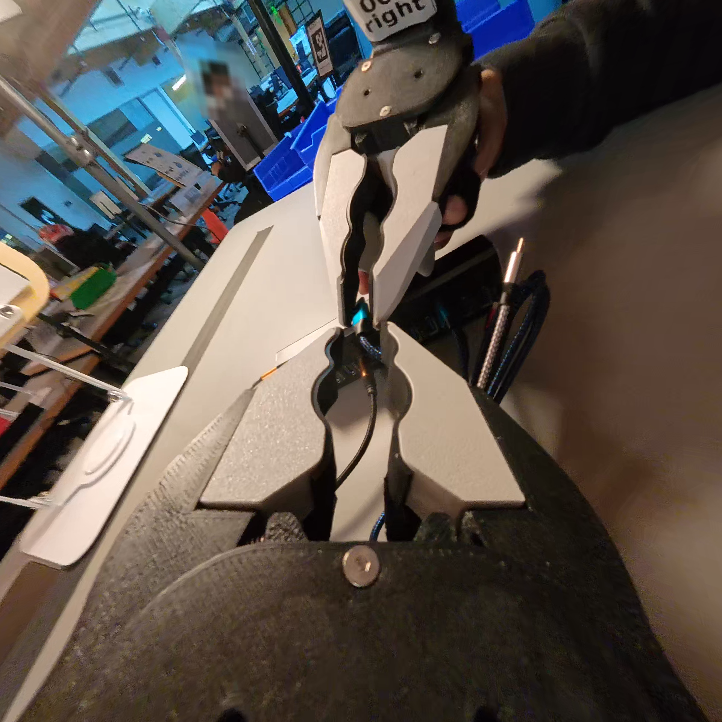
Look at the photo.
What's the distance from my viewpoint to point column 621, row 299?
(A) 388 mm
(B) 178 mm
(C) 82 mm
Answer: B
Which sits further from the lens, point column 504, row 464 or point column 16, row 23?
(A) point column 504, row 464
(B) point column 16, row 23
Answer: B
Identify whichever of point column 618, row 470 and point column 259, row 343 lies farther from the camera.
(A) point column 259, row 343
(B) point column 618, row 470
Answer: A
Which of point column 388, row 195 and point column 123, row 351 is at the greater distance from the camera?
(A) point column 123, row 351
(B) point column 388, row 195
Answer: A
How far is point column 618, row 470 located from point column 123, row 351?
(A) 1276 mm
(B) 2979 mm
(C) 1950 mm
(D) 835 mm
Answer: C
